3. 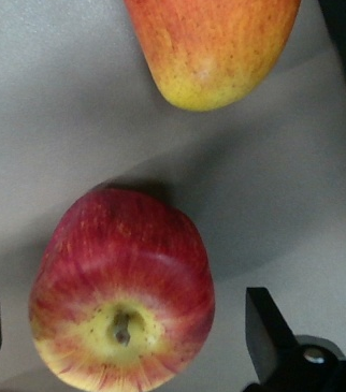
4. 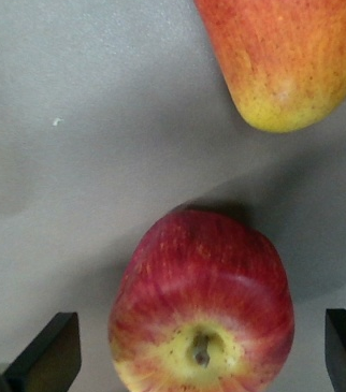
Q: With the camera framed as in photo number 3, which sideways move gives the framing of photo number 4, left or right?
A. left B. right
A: A
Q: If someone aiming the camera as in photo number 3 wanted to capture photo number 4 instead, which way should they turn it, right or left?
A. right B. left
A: B
